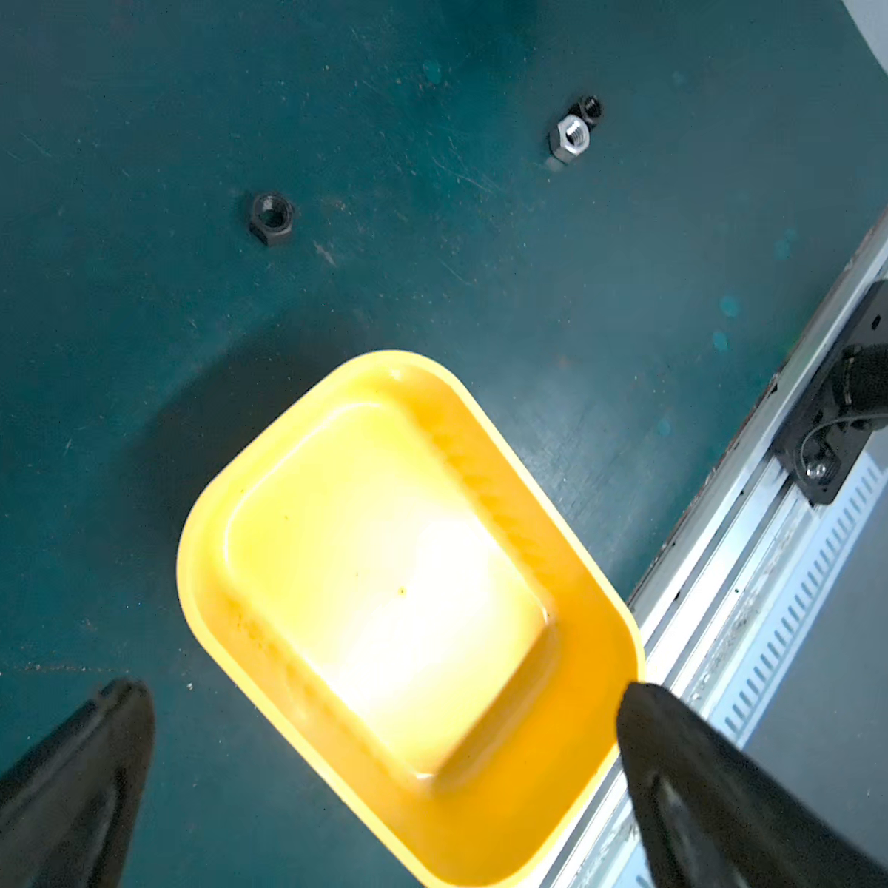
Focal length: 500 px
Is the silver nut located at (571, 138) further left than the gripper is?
no
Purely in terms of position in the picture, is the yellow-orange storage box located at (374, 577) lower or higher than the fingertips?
higher
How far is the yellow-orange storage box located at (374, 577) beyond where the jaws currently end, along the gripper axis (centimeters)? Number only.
16
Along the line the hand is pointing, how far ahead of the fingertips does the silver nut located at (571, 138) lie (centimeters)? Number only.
33
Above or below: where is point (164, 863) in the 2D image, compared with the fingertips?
below
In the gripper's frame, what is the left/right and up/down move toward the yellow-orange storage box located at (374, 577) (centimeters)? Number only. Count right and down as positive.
(-1, 12)
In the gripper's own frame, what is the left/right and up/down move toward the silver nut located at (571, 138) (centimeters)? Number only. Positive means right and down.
(13, -10)
